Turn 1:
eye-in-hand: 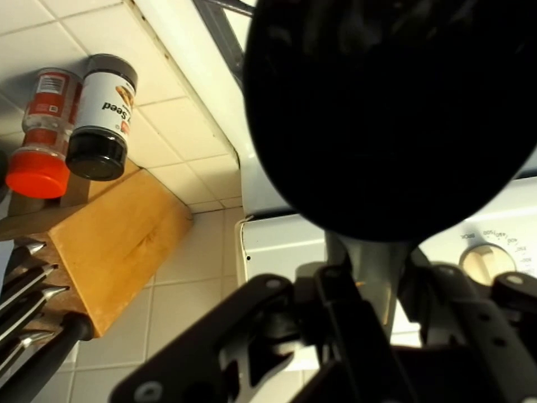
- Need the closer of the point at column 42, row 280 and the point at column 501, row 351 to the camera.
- the point at column 501, row 351
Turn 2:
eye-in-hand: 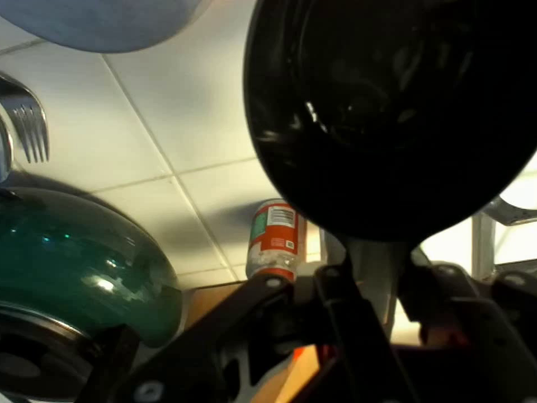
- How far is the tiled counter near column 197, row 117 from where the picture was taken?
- 28.4 cm
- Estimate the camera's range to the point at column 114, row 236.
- 32.3 cm
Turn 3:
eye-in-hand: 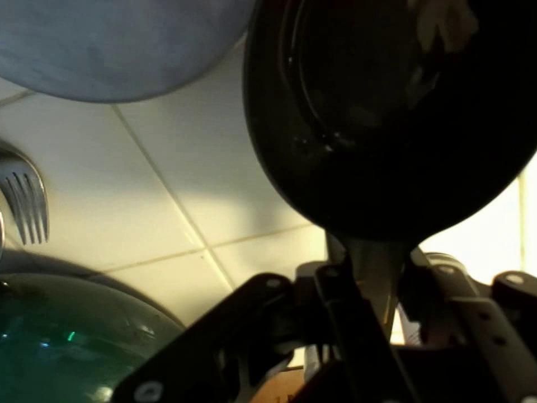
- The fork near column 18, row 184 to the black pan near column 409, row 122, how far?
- 19.5 cm
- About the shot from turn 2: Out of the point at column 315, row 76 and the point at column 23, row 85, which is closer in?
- the point at column 315, row 76
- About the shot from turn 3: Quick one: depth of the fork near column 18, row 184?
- 22.0 cm
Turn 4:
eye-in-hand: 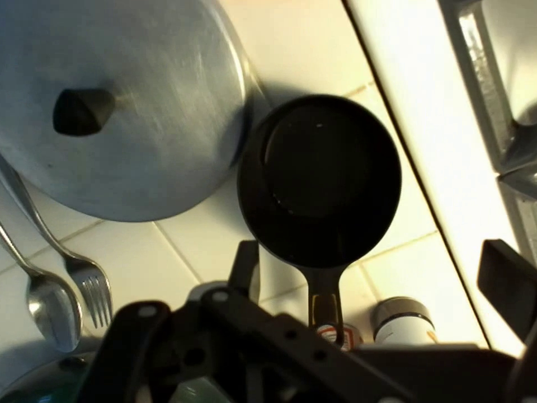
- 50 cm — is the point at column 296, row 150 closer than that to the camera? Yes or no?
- yes
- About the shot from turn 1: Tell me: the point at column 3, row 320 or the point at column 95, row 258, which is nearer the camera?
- the point at column 3, row 320
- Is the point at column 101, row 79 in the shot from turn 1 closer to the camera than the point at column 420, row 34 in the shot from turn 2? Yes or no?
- no
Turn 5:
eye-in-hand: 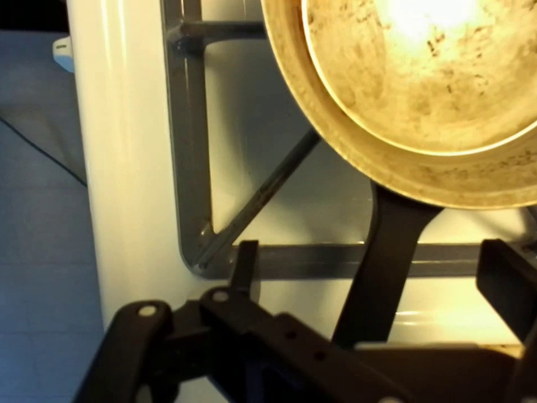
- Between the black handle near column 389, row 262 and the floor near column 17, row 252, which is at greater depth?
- the floor
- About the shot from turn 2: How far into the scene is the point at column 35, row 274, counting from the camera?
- 29.3 cm
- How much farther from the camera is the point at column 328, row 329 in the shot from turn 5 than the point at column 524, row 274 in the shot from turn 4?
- 12.1 cm
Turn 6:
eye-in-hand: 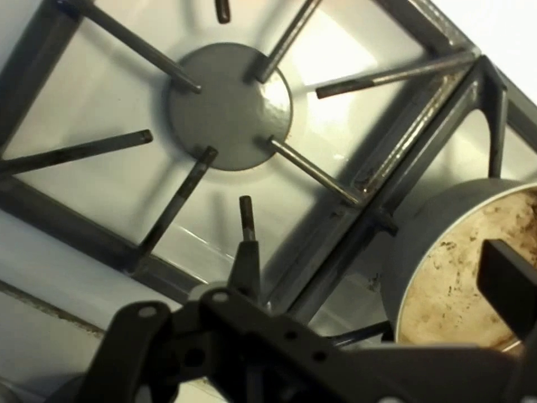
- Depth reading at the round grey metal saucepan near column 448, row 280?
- 27.8 cm
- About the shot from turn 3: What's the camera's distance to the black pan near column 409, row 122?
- 15.6 cm
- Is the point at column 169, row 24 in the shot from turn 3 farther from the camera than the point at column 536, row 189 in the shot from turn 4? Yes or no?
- no
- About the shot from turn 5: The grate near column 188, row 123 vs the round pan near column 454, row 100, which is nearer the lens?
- the round pan
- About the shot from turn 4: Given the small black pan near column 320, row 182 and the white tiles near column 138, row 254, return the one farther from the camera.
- the white tiles
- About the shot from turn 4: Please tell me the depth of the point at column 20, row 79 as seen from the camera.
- 22.5 cm
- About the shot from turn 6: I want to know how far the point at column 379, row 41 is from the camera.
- 28.0 cm
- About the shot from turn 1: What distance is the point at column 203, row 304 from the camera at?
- 60.3 cm
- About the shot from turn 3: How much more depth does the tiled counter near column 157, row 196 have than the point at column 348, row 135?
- 6.3 cm
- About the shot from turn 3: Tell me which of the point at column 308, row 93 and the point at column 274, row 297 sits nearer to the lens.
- the point at column 274, row 297
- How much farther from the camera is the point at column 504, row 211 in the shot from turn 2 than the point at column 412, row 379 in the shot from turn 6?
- 23.1 cm
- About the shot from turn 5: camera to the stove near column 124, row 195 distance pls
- 23.5 cm
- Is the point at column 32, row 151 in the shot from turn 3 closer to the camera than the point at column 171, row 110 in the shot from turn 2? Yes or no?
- yes
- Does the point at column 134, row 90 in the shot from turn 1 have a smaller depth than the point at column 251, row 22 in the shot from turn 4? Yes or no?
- no
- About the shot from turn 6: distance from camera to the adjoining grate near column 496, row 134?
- 26.3 cm
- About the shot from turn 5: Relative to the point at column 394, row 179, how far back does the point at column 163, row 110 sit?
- 7.9 cm
